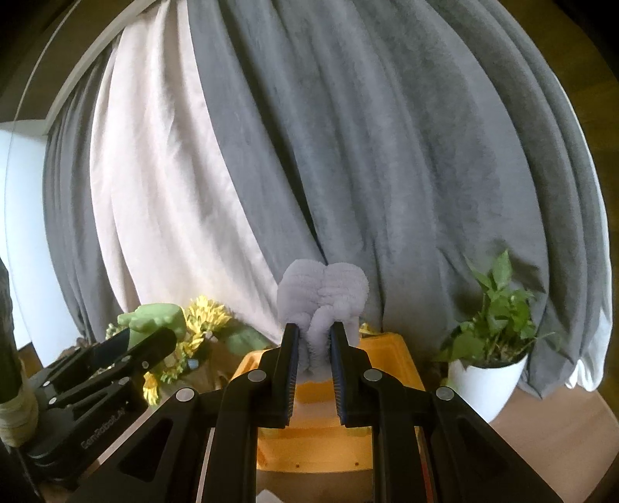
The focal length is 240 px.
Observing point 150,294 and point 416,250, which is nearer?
point 416,250

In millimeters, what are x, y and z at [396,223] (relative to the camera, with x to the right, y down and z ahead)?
(119, -60, 320)

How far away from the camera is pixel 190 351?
1.063 ft

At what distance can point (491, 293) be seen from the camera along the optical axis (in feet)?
0.863

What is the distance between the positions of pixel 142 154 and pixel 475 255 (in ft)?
2.321

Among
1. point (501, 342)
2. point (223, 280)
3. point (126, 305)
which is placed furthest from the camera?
point (126, 305)

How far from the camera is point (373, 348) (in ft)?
1.292

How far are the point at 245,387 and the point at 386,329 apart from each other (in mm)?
395

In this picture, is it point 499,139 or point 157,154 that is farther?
point 157,154

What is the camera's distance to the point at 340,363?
8.6cm

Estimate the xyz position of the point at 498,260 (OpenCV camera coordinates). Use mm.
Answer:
(277, -9, 277)

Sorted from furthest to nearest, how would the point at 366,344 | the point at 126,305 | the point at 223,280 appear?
the point at 126,305 > the point at 223,280 > the point at 366,344

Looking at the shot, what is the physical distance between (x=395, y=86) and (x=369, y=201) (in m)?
0.218

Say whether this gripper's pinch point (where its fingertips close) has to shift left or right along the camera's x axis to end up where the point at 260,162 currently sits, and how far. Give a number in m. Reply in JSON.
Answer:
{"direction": "left", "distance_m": 0.085}

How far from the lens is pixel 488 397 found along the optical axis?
235 mm

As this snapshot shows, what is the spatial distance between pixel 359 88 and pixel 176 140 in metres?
0.350

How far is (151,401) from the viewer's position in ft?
0.879

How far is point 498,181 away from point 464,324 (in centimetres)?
22.4

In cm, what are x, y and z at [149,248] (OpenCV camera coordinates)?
(-36.8, -3.9, 44.5)

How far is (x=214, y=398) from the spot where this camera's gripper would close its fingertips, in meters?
0.072

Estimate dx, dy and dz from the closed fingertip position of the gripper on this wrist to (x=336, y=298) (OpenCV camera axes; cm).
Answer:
(1.2, -1.7, 1.0)

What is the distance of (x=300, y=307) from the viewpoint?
0.441 feet

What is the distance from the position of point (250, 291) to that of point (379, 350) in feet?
0.884

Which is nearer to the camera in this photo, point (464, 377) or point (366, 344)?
point (464, 377)

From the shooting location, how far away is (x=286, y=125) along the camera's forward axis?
0.339 meters

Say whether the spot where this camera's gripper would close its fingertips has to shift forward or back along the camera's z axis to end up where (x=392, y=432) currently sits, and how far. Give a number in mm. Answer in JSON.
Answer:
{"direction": "back", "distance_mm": 80}

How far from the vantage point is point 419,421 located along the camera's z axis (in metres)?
0.060
